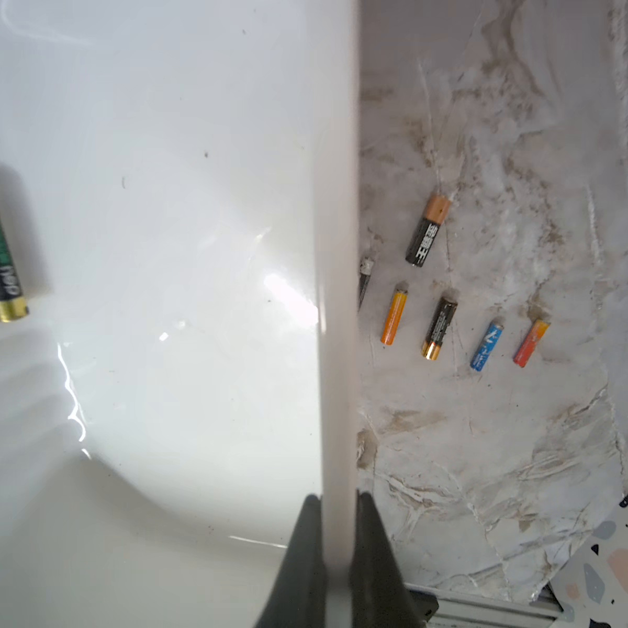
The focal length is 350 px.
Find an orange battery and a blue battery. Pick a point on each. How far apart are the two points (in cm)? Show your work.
Orange battery: pixel (541, 325), depth ≈ 30.4 cm
Blue battery: pixel (495, 328), depth ≈ 29.8 cm
Difference across the image ≈ 4.2 cm
Depth difference = 30.4 − 29.8 = 0.6 cm
Straight-line distance = √(difference across the image² + depth difference²) = √(4.2² + 0.6²) = 4.2 cm
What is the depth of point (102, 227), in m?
0.131
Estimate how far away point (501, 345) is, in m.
0.315
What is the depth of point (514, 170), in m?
0.258
